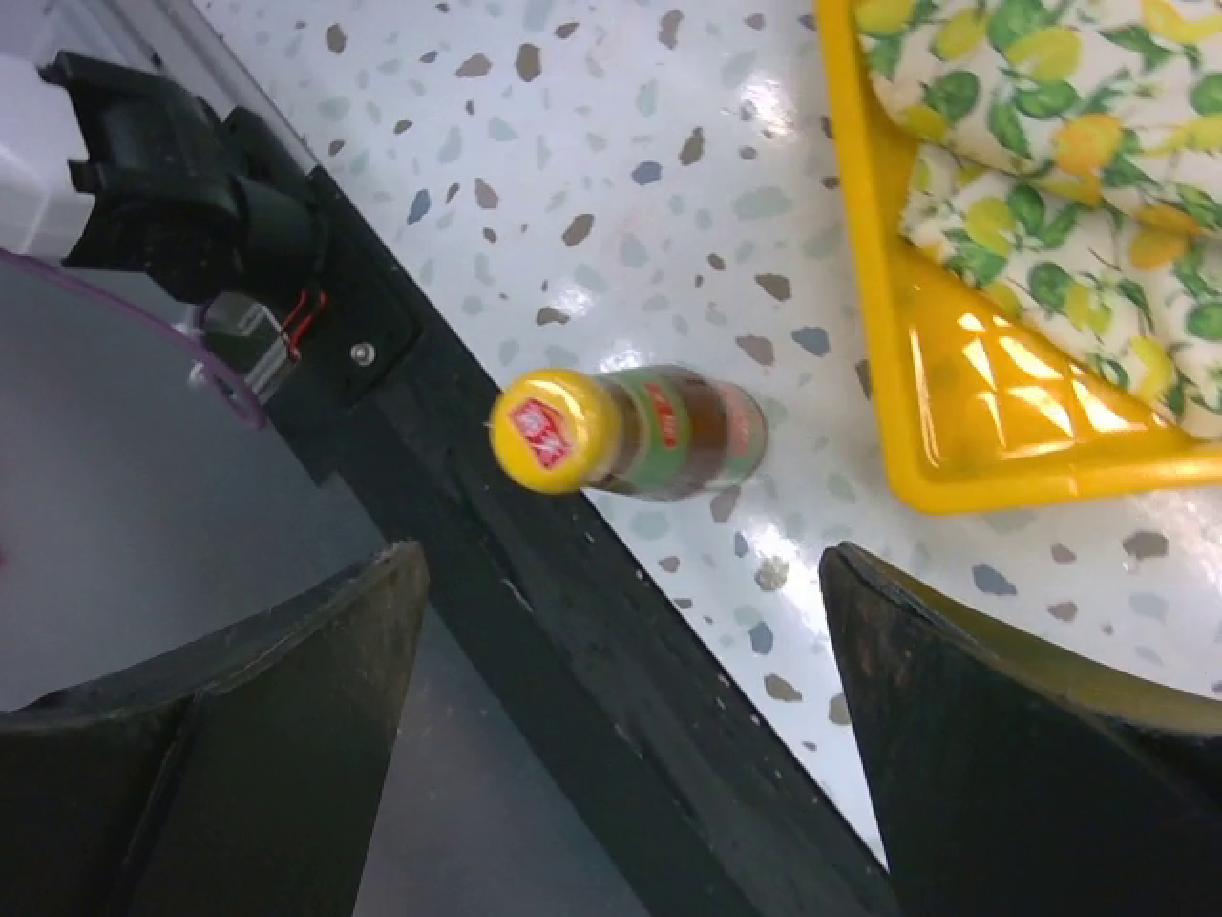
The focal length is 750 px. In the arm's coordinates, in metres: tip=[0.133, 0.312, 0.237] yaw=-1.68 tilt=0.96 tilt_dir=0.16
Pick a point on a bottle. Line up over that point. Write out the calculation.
Bottle: pixel (652, 430)
Where the gripper would land: (791, 522)
Gap right in the picture ≈ -0.018 m
Gap up in the picture ≈ 0.032 m
Picture right, in the arm's axes = (cos(yaw), sin(yaw)) = (cos(-1.68), sin(-1.68)) = (-0.109, -0.994)
Picture up, in the arm's axes = (-sin(yaw), cos(yaw)) = (0.994, -0.109)
Move = gap right × picture right + gap up × picture up = -0.018 × (-0.109, -0.994) + 0.032 × (0.994, -0.109) = (0.034, 0.014) m
Goal = tip + move = (0.133, 0.312) + (0.034, 0.014) = (0.167, 0.326) m
Distance to move = √(0.034² + 0.014²) = 0.037 m
Lined up before the move (within 0.02 m)? 0.037 ≥ 0.02, so no
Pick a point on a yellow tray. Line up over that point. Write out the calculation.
Yellow tray: pixel (995, 421)
Where the gripper would land: (791, 522)
Gap right in the picture ≈ 0.089 m
Gap up in the picture ≈ 0.045 m
Picture right, in the arm's axes = (cos(yaw), sin(yaw)) = (cos(-1.68), sin(-1.68)) = (-0.109, -0.994)
Picture up, in the arm's axes = (-sin(yaw), cos(yaw)) = (0.994, -0.109)
Move = gap right × picture right + gap up × picture up = 0.089 × (-0.109, -0.994) + 0.045 × (0.994, -0.109) = (0.035, -0.093) m
Goal = tip + move = (0.133, 0.312) + (0.035, -0.093) = (0.168, 0.219) m
Distance to move = √(0.035² + (-0.093)²) = 0.099 m
Lined up before the move (within 0.02 m)? 0.099 ≥ 0.02, so no
